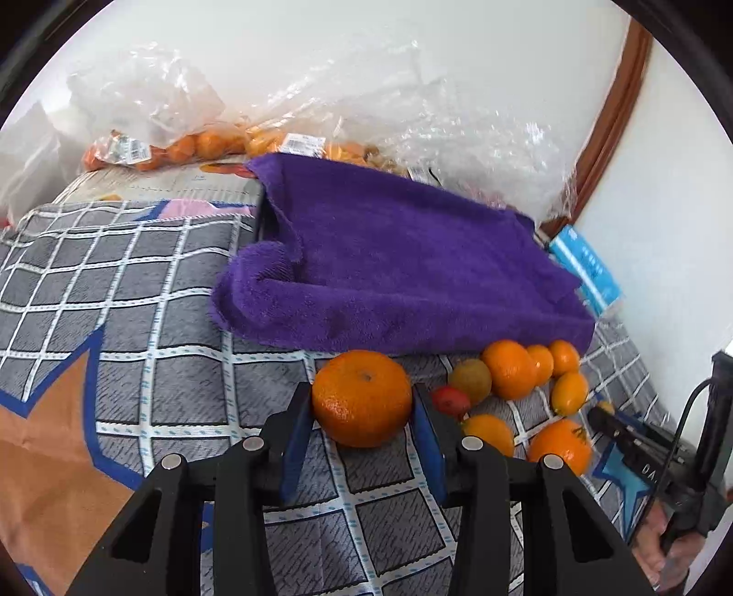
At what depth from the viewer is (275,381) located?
127 millimetres

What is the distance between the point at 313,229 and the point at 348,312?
11.3cm

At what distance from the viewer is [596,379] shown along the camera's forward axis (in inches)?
8.51

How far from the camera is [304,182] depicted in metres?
0.25

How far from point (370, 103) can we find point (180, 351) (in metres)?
0.37

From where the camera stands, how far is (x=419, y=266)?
22.9cm

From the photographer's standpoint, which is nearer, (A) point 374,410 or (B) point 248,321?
(A) point 374,410

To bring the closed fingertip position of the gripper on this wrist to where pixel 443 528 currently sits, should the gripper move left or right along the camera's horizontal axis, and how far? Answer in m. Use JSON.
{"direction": "right", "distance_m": 0.037}

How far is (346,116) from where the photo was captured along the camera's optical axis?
300mm

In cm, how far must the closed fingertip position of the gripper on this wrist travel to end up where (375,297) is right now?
4.6

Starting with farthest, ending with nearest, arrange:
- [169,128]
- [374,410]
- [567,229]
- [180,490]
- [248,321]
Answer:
1. [567,229]
2. [169,128]
3. [248,321]
4. [374,410]
5. [180,490]

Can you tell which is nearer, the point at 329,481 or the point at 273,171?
the point at 329,481

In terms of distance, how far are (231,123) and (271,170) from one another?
0.20m

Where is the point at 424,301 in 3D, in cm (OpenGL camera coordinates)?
(3.3, 0.9, -14.5)

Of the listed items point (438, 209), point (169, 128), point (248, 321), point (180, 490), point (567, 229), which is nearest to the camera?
point (180, 490)

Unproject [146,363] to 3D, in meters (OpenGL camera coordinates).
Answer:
(-0.101, -0.021, -0.104)

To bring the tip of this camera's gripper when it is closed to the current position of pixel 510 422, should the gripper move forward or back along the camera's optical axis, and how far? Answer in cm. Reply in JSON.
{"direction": "forward", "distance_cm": 2.3}

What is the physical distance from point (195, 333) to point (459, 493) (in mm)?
130

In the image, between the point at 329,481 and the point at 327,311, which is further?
the point at 327,311

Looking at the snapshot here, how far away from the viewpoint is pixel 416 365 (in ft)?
0.53

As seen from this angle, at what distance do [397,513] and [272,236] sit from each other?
176 mm

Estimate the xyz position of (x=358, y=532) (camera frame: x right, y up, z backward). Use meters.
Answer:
(-0.001, -0.085, -0.089)

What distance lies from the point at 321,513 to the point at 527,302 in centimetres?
26.4

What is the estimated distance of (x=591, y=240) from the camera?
502 mm

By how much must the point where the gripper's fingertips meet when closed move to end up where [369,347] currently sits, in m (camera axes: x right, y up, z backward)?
(0.005, 0.019, -0.019)

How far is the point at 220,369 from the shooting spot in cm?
11.9

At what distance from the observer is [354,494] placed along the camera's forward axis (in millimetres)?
100
